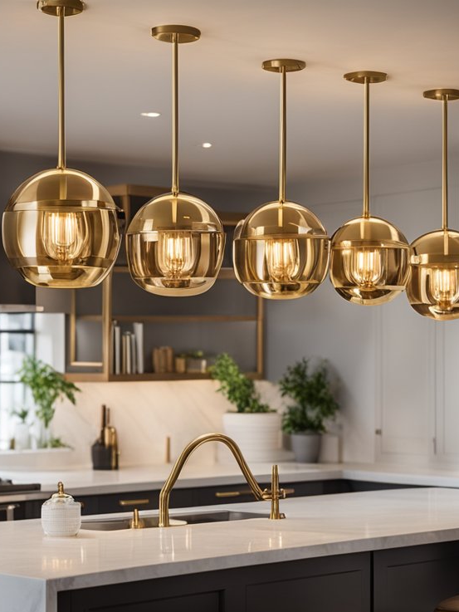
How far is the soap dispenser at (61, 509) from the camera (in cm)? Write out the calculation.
Endpoints: (61, 481), (61, 537)
Real size ~ 16.7 cm
Size in the image = 537 - 481 = 56 px
Focal length ~ 1200 px
Distance = focal length * real size / size in the image = 1200 * 16.7 / 56 = 357.9 cm
